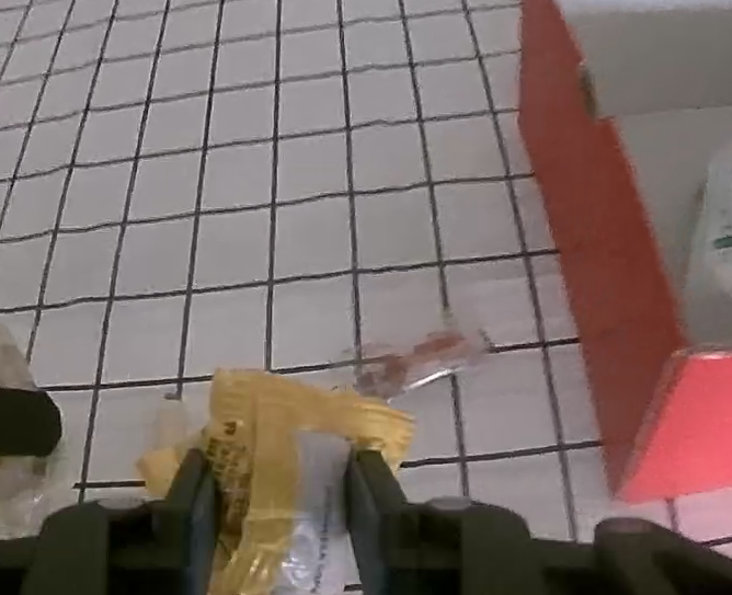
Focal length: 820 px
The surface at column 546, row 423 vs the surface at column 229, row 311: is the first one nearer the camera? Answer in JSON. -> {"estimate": true}
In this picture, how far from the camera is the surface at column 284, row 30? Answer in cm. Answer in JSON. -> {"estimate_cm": 48.2}
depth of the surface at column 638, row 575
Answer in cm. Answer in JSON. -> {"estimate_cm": 8.0}
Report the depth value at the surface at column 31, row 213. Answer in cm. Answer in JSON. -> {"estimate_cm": 41.5}
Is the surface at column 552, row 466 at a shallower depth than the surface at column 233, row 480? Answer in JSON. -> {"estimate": false}
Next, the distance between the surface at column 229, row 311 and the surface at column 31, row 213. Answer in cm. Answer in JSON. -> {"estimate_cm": 14.1}
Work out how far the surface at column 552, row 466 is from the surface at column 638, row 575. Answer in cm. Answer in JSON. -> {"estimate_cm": 22.9}
